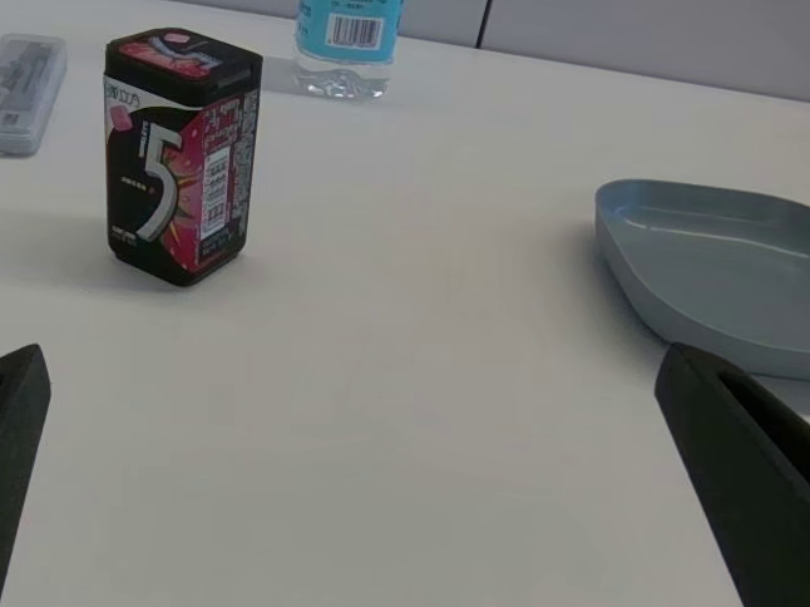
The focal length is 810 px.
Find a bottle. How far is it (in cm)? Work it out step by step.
Position in the image: (344, 16)
Endpoints: (299, 11), (397, 23)
Span in pixels = sqrt((397 - 299)^2 + (23 - 11)^2) = 99 px
Actual span: about 5.5 cm
Depth = focal length * actual span / span in pixels = 810 * 5.5 / 99 = 45.0 cm
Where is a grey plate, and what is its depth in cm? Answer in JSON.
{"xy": [761, 284], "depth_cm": 36.4}
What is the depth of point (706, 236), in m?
0.39
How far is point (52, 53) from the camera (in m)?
0.44
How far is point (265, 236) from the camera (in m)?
0.35
